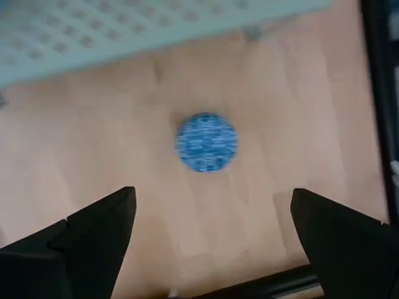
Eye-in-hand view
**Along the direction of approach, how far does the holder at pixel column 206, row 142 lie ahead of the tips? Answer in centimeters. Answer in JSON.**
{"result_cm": 16.6}

